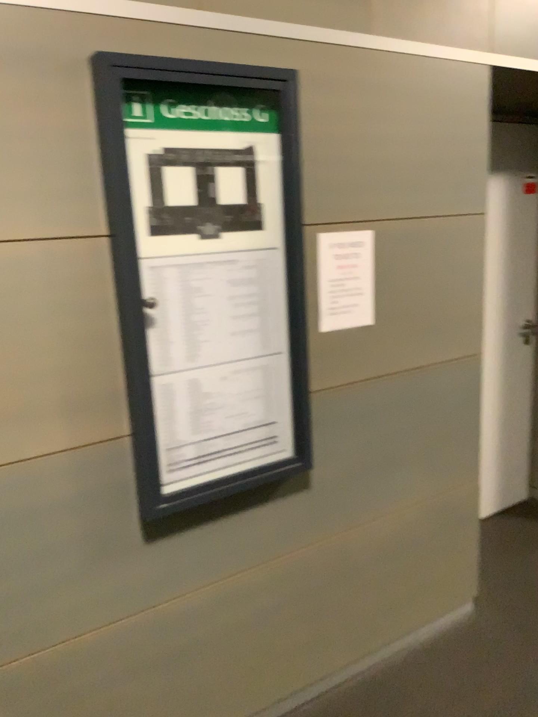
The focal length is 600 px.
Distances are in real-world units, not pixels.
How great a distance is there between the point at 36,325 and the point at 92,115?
497mm

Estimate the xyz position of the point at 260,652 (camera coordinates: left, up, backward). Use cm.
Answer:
(2, -95, -189)

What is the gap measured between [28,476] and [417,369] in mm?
1277

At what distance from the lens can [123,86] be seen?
4.47 ft

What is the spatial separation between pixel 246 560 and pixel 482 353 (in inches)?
45.5

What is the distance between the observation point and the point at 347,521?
2.00 meters

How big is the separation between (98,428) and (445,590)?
1573mm

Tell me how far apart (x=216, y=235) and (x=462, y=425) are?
122 cm

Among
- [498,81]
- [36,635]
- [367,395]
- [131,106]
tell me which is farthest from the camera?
[498,81]

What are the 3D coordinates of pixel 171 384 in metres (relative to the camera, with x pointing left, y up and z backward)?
(0.26, -0.09, -1.59)

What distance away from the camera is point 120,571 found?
160 cm

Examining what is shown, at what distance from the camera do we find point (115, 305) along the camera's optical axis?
147cm

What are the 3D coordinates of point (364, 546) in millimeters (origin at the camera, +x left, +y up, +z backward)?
(-331, -671, -2064)

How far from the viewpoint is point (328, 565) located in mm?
1986

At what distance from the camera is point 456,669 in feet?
7.11

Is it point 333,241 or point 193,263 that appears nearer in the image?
point 193,263

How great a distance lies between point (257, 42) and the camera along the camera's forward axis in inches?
61.9

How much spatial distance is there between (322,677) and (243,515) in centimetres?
73

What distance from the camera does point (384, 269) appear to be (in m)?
1.91

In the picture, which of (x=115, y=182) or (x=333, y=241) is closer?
(x=115, y=182)

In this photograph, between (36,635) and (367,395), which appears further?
(367,395)

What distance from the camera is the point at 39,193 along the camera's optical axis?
4.41 ft

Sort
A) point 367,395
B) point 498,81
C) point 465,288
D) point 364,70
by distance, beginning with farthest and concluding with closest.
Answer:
point 498,81 → point 465,288 → point 367,395 → point 364,70
